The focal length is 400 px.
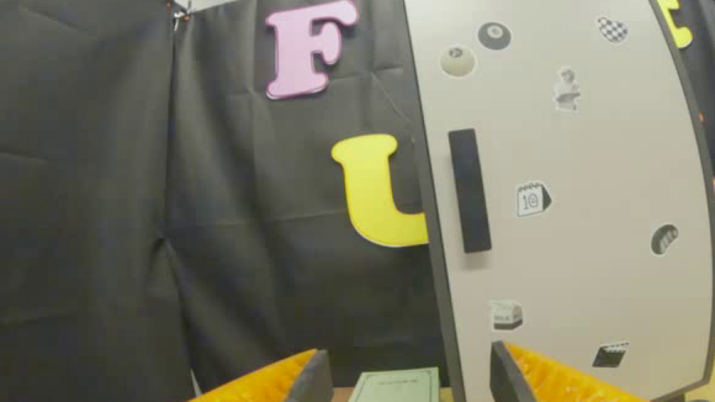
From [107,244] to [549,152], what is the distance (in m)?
1.00

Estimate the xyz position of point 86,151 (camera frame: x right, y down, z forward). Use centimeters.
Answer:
(-71.0, -11.7, 84.3)

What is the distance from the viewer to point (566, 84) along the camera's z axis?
44.0 centimetres

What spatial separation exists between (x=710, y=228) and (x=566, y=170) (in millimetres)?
246

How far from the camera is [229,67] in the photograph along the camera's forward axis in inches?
44.88

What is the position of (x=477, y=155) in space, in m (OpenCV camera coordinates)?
(0.143, -0.060, 0.450)

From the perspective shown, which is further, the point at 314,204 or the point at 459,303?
the point at 314,204

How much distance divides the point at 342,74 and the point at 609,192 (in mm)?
858

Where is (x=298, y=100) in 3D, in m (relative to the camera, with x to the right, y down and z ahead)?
(-0.175, -0.324, 1.097)

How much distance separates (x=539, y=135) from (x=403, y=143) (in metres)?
0.58

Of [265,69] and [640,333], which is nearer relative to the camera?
[640,333]

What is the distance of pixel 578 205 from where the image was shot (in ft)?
1.44

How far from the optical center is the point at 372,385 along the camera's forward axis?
31.63 inches

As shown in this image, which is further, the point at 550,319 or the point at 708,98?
the point at 708,98

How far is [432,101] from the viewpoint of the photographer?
0.48m

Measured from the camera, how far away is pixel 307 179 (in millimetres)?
1060

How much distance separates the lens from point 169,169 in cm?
111.2

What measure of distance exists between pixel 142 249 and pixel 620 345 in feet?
3.58

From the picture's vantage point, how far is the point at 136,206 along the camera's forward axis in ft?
3.21

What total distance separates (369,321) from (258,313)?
0.32 metres

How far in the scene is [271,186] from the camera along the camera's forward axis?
1074mm
